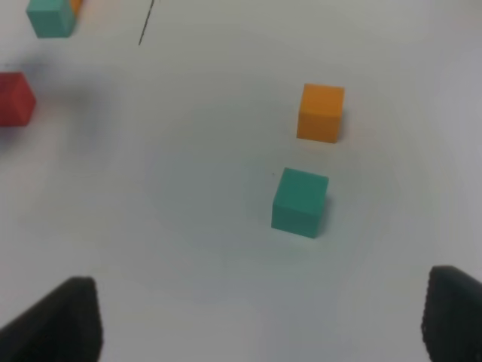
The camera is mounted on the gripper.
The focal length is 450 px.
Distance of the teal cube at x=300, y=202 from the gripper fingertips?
26.2 cm
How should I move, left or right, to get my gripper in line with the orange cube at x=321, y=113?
Right
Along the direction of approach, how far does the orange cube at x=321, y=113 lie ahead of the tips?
33.1 cm
